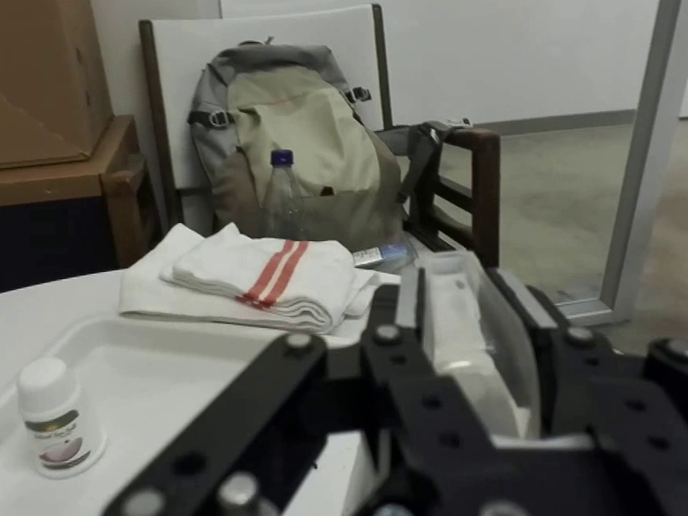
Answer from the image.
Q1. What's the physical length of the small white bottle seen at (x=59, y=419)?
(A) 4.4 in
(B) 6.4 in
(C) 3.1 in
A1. C

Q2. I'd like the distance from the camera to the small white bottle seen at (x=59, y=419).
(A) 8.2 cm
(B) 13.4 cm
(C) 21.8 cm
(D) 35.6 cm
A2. D

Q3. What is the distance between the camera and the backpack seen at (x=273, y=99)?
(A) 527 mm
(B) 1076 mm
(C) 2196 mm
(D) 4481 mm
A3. B

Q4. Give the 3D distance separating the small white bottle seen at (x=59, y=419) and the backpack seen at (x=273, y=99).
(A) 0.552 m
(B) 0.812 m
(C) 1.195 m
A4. B

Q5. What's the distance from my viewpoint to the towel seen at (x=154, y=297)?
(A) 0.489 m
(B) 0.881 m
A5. A

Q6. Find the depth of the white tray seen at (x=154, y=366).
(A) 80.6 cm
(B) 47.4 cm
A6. B

